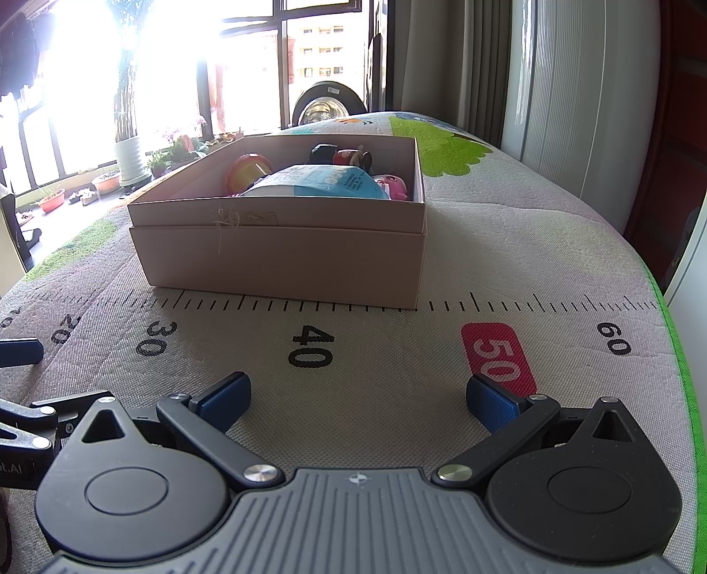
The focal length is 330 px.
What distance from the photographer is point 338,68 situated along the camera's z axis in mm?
2050

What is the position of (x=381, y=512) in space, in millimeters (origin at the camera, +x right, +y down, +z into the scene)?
(4, 36, 46)

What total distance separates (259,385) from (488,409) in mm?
107

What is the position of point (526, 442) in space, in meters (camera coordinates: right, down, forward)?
(0.039, 0.033, 0.063)

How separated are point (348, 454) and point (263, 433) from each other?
0.128ft

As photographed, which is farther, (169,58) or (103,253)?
(169,58)

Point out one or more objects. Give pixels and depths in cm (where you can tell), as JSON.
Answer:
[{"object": "pink toy", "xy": [391, 184]}, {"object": "dark figure toy", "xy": [327, 153], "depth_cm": 29.5}]

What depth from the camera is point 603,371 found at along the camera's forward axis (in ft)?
0.51

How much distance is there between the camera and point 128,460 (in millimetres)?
50

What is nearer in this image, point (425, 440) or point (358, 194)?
point (425, 440)

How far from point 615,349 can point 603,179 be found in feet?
1.63

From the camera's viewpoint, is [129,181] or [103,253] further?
[129,181]

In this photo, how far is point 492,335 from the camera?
183 mm

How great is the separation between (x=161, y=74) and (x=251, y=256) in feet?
9.83

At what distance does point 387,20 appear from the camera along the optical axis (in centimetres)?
62.2

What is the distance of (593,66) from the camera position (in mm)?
348

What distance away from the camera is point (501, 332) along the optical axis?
0.18 meters

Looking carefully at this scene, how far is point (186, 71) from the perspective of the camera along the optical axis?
1.96m
